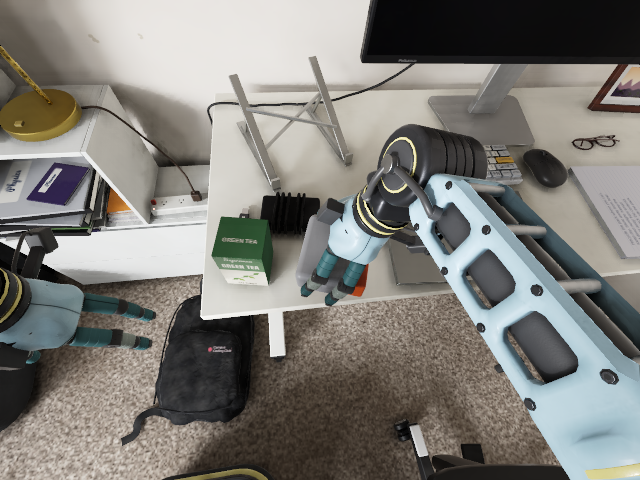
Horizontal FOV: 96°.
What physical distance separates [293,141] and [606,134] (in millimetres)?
810

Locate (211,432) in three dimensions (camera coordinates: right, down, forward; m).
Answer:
(-0.377, 0.668, 1.005)

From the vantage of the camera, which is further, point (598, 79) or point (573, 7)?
point (598, 79)

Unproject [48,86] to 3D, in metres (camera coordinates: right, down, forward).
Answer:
(-0.663, -0.375, 0.707)

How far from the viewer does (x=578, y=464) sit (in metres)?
0.124

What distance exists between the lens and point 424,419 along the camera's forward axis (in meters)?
1.068

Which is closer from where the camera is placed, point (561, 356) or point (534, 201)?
point (561, 356)

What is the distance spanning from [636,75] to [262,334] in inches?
54.31

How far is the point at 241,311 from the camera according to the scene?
47.3cm

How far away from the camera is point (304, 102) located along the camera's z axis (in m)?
0.712

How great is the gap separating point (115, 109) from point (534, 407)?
3.184 feet

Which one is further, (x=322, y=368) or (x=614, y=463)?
(x=322, y=368)

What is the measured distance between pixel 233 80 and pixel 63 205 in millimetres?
593

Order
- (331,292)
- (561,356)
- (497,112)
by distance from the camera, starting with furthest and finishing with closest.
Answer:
(497,112), (331,292), (561,356)

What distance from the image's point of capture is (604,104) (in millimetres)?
780

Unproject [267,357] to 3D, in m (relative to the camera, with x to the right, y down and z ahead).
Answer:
(-0.205, 0.459, 1.131)

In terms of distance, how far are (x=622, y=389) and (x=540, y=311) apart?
38 mm

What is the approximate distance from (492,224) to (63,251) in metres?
1.230

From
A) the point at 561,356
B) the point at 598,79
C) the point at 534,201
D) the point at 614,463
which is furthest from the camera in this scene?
the point at 598,79

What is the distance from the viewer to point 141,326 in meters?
1.153

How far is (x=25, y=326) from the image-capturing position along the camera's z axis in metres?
0.259

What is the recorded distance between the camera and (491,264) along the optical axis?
0.566ft

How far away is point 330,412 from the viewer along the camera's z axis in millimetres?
1058
